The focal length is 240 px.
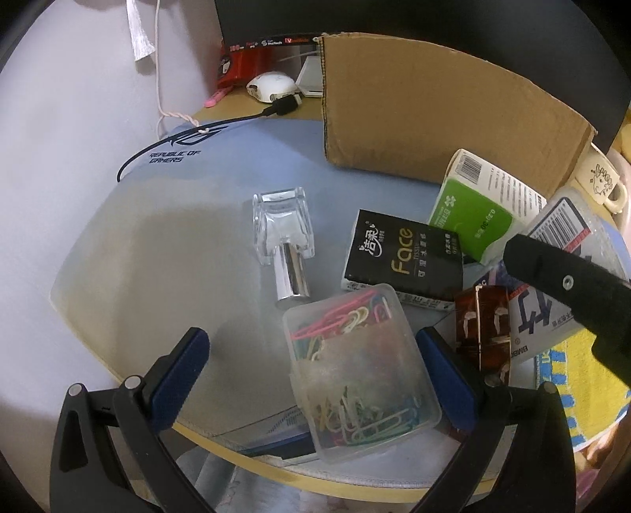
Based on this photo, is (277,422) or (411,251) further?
(411,251)

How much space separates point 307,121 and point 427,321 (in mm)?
239

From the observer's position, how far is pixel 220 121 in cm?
25.9

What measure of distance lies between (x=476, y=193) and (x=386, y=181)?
82mm

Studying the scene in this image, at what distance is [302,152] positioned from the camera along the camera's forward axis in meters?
0.208

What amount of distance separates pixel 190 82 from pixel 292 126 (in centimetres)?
25.8

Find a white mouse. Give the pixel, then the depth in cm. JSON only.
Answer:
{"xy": [272, 87], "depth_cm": 27.8}

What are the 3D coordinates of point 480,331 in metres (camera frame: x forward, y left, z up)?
(0.086, -0.074, -0.032)

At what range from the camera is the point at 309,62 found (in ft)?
0.820

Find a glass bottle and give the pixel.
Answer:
[286, 237]

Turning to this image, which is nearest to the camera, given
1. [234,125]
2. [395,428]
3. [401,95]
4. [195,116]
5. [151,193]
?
[395,428]

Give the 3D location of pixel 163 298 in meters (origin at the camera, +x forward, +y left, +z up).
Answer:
(0.134, 0.095, -0.025)

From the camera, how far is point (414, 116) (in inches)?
5.03

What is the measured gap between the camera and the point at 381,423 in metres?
0.074

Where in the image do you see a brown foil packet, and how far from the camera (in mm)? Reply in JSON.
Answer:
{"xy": [483, 328], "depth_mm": 86}

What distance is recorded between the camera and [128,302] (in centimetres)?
13.3

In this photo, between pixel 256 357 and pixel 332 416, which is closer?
pixel 332 416

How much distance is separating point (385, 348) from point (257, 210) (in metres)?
0.113

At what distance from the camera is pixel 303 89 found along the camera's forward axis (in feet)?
0.943

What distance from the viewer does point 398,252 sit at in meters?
0.121
